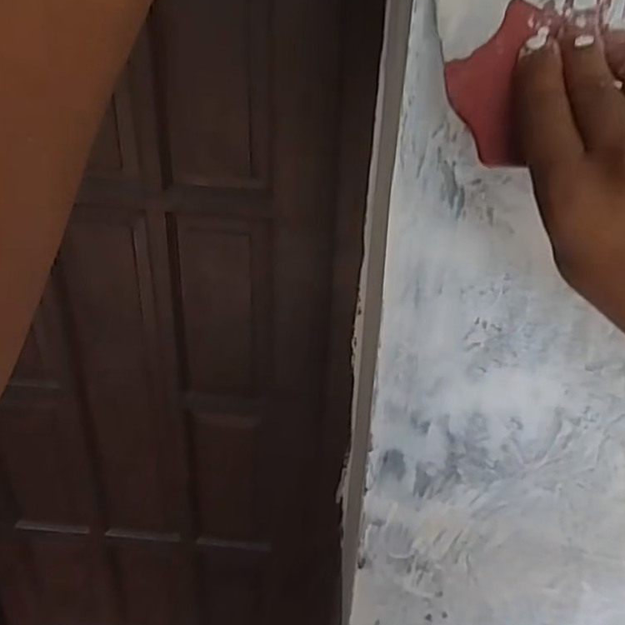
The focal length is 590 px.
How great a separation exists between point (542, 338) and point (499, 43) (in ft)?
0.571

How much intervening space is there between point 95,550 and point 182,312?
0.701 meters

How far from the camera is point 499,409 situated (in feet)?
1.237

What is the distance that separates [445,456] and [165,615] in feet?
4.488

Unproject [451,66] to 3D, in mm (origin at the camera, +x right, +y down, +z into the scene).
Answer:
(62, -110, 253)

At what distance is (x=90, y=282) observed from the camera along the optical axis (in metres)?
1.043

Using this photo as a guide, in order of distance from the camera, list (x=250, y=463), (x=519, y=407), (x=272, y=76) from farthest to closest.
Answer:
1. (x=250, y=463)
2. (x=272, y=76)
3. (x=519, y=407)

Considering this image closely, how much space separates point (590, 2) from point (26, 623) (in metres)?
1.753

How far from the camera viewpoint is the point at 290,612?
4.713 ft

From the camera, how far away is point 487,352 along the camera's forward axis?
35.7 centimetres

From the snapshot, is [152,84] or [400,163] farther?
[152,84]

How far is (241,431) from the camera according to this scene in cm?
118.9

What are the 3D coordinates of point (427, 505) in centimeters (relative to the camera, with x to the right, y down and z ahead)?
(8.5, 13.9, 42.9)

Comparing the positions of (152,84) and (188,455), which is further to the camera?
(188,455)

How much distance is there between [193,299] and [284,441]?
1.098 feet

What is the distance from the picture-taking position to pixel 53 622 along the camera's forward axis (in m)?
1.521

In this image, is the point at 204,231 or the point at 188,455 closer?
the point at 204,231

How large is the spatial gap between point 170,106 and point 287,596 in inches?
44.04

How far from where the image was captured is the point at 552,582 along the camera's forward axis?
0.452 metres

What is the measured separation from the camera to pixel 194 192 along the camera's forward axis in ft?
3.115

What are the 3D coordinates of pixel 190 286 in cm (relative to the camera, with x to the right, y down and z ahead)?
(-20.8, -4.9, 104.2)

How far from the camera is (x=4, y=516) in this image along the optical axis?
4.465 ft

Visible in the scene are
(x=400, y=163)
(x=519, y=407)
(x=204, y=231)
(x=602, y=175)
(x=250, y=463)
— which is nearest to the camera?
(x=602, y=175)
